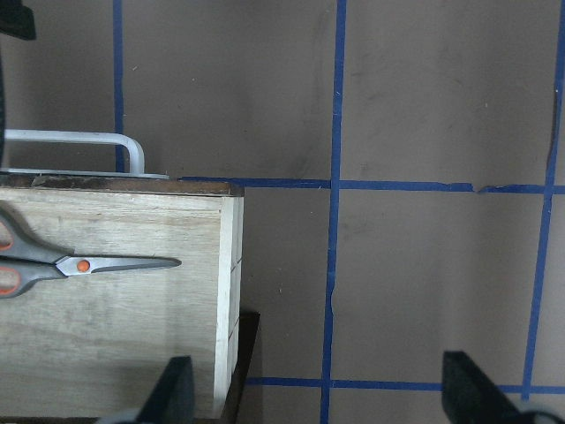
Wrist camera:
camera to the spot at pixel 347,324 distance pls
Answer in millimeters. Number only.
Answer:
486
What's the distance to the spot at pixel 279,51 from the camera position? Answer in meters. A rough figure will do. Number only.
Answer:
0.45
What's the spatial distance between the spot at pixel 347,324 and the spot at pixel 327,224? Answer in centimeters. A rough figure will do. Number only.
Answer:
12
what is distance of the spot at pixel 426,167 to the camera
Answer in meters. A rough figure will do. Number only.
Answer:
0.46
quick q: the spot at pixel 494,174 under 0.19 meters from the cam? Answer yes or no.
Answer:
No
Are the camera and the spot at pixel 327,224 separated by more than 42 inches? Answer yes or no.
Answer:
No
